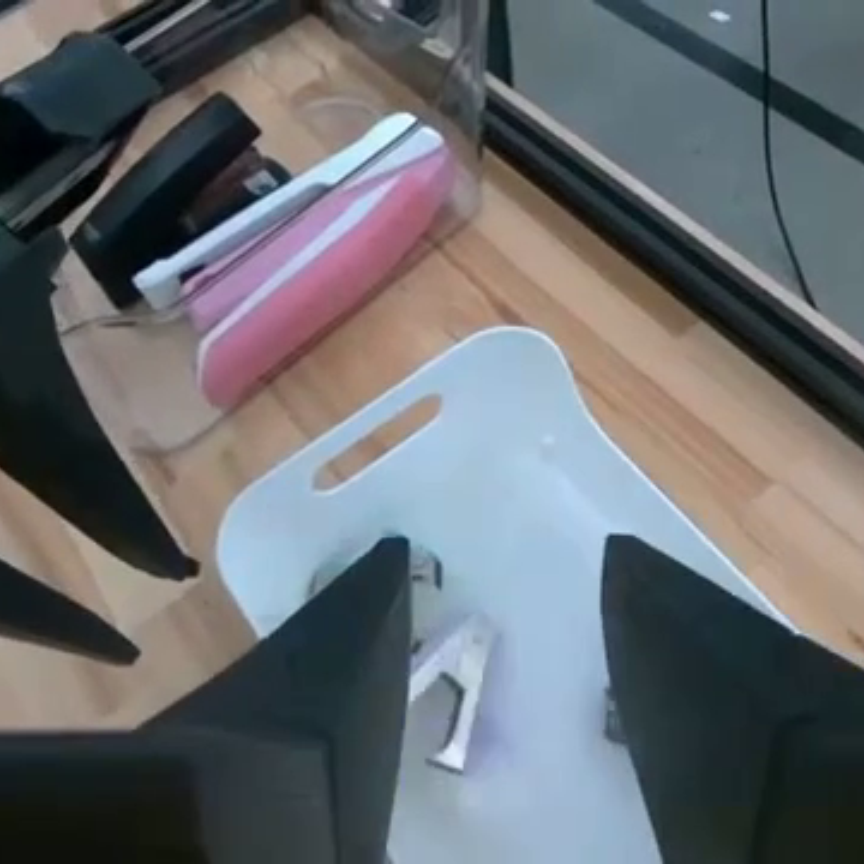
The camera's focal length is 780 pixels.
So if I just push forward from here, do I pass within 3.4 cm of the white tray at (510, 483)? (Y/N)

N

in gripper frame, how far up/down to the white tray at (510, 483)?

0.082 m down

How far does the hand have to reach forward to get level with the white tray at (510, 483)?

0.214 m

